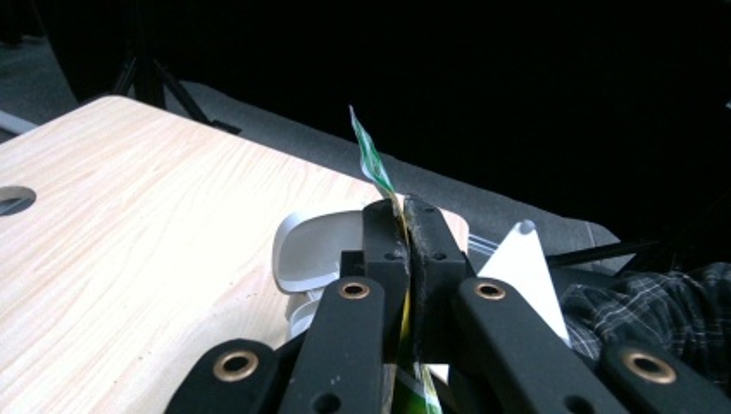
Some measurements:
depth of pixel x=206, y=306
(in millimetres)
366 millimetres
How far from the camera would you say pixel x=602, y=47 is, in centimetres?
112.4 centimetres
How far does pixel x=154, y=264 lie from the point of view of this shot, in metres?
0.385 metres
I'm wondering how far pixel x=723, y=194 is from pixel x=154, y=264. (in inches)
61.3 inches
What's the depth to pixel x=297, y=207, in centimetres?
50.0 centimetres
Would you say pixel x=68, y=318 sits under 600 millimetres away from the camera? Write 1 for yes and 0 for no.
1
